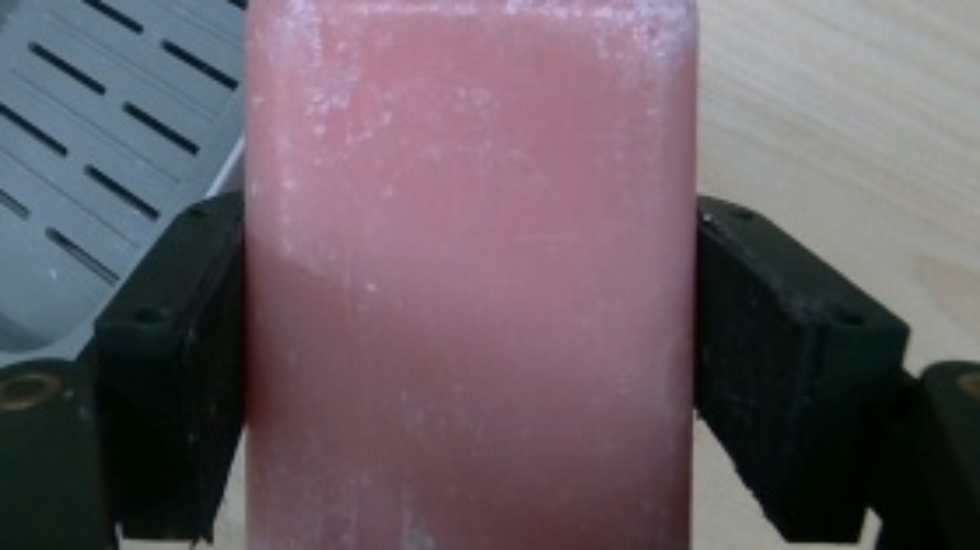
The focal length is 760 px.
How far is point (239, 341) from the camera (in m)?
0.085
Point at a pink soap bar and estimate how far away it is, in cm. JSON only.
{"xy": [474, 85], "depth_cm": 8.1}
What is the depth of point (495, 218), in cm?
8.2
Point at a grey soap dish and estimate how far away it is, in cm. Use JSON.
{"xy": [5, 127], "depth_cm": 17.8}
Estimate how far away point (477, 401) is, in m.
0.083
